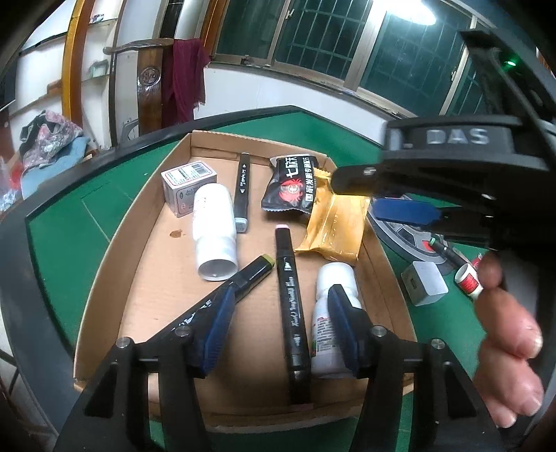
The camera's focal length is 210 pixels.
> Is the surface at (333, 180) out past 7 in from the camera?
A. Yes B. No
B
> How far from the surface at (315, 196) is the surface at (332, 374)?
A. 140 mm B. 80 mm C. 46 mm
A
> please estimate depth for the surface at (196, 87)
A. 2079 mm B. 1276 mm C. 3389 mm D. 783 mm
D
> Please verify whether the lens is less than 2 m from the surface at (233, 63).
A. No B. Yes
B
